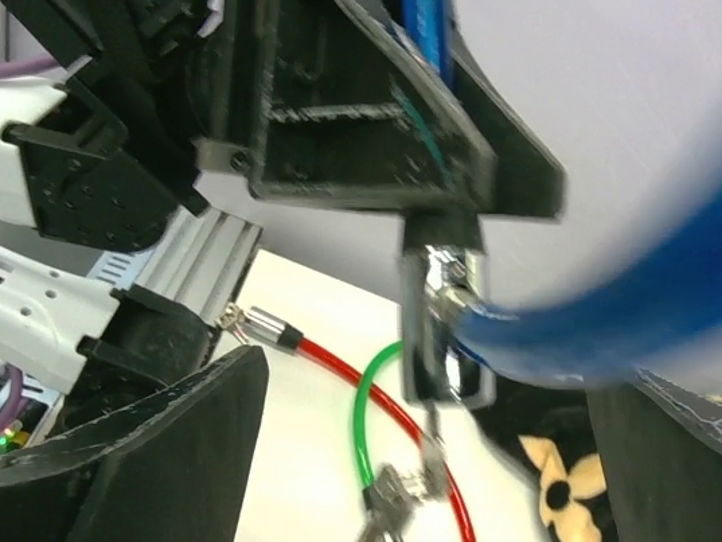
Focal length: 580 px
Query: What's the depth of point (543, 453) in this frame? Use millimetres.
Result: 584 mm.
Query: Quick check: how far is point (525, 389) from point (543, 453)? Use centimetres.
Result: 7.1 cm.
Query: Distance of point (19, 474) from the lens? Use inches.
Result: 2.9 in.
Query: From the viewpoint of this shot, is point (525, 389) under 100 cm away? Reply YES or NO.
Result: YES.
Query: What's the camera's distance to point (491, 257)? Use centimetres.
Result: 71.1 cm.
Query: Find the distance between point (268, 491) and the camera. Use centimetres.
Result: 50.4 cm.
